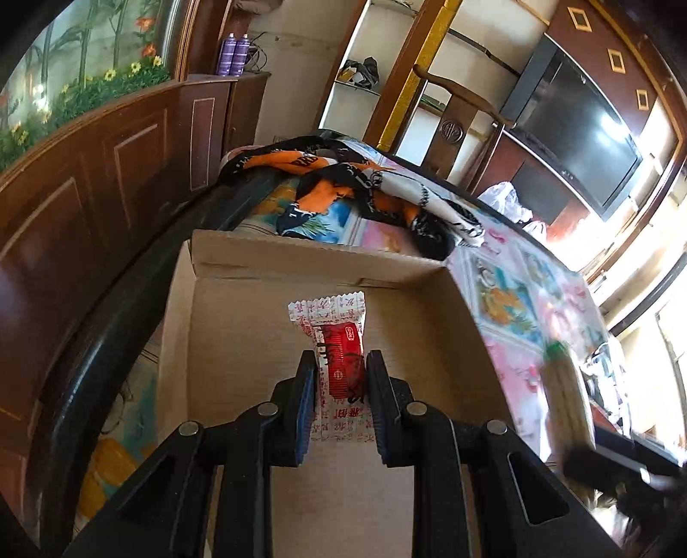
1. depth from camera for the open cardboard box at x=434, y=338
It's roughly 21.0 cm from the lens.
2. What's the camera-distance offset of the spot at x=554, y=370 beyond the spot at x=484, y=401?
By about 8.3 cm.
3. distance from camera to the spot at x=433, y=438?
I'd say 6.5 cm.
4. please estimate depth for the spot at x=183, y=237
The spot at x=183, y=237 sits about 19.0 cm away.
